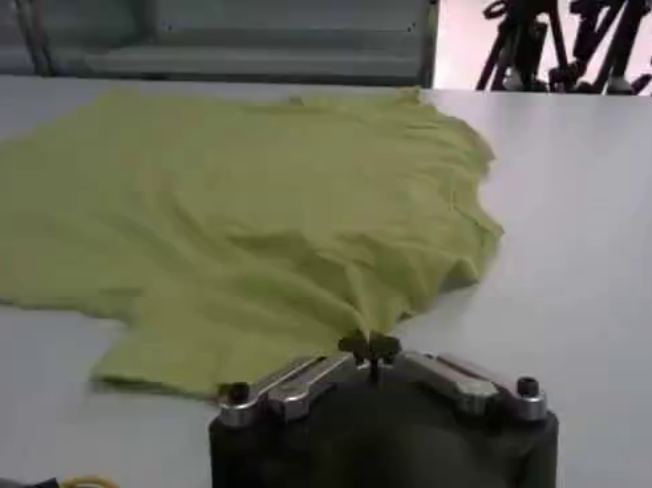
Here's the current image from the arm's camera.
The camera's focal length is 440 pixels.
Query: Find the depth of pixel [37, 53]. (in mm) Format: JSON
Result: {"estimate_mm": 1149}
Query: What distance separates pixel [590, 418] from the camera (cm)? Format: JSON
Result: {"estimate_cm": 18.5}
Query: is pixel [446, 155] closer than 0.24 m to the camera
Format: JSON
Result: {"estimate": false}
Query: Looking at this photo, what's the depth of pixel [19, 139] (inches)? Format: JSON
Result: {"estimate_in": 19.1}
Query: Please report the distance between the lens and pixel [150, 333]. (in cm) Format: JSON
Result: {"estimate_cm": 24.1}
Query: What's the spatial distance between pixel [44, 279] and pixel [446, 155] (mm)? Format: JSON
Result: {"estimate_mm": 336}
